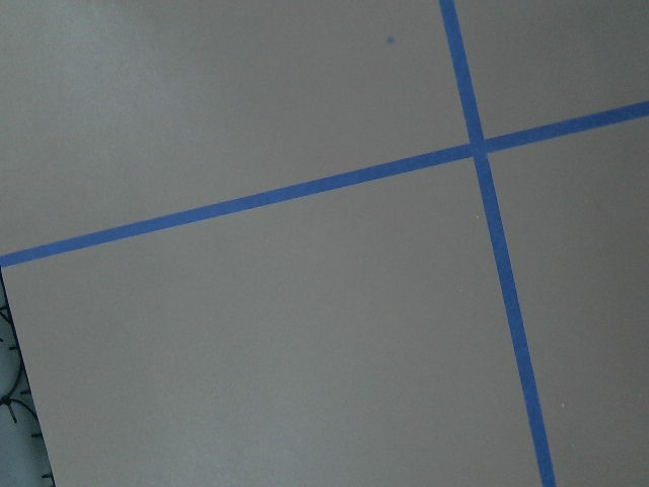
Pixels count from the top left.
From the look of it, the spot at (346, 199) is 35.5cm from the camera.
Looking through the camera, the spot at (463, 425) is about 35.7cm away.
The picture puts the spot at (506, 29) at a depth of 33.0cm.
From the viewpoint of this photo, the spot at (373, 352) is 36.2cm away.
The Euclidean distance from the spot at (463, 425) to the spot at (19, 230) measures 39.2cm.
